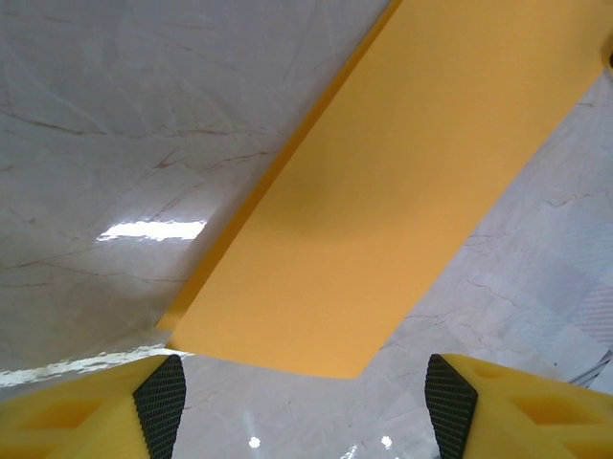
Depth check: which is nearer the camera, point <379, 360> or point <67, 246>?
point <67, 246>
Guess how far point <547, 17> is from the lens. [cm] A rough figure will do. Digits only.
11
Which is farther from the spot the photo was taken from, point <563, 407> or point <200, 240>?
point <200, 240>
